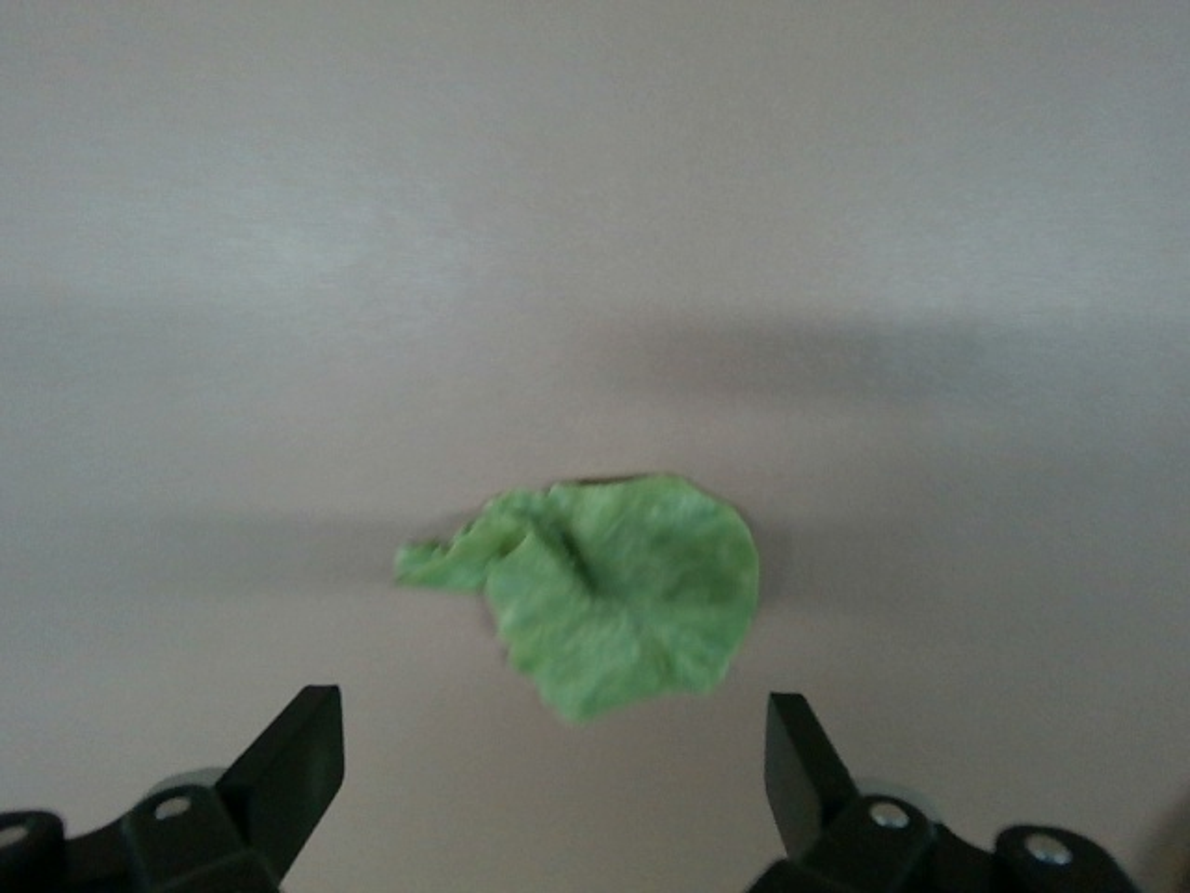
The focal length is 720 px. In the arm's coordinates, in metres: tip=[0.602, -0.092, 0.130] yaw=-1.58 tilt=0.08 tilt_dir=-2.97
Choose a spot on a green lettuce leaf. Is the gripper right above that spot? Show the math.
Green lettuce leaf: pixel (618, 585)
Spot straight below the gripper: (571, 547)
Gap right in the picture ≈ 0.020 m
Gap up in the picture ≈ -0.017 m
Picture right, in the arm's axes = (cos(yaw), sin(yaw)) = (cos(-1.58), sin(-1.58)) = (-0.009, -1.000)
Picture up, in the arm's axes = (-sin(yaw), cos(yaw)) = (1.000, -0.009)
Move = gap right * picture right + gap up * picture up = 0.020 * (-0.009, -1.000) + (-0.017) * (1.000, -0.009) = (-0.017, -0.020) m
Goal = tip + move = (0.602, -0.092) + (-0.017, -0.020) = (0.585, -0.112) m
Length of the move = sqrt((-0.017)^2 + (-0.020)^2) = 0.026 m
Lined up (within 0.02 m)? 0.026 >= 0.02, so no
